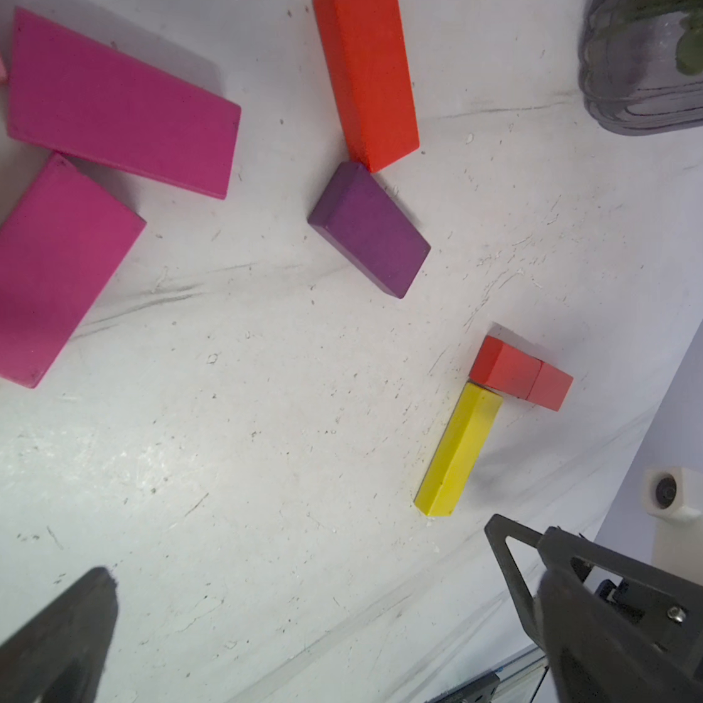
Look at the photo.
the pink block @ (100, 108) alignment move from the tool axis: left 6.3 centimetres; up 9.2 centimetres
Euclidean distance to the purple block @ (359, 220) from fingertips: 13.2 centimetres
fingertips to the long yellow block @ (472, 418) along approach axis: 16.8 centimetres
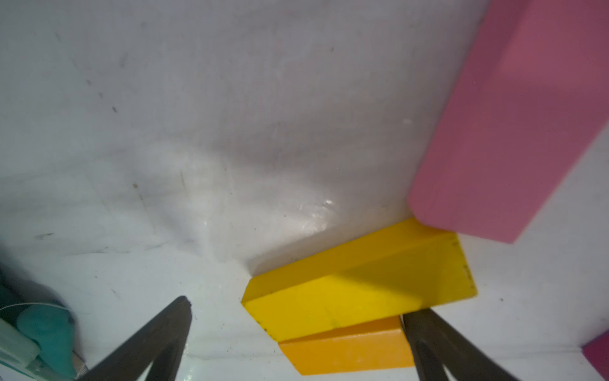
the yellow block @ (398, 271) alignment move from the tool axis: right 3.5 centimetres; up 2.9 centimetres
Euclidean distance to the pink block @ (525, 114) from fingertips: 9.6 centimetres
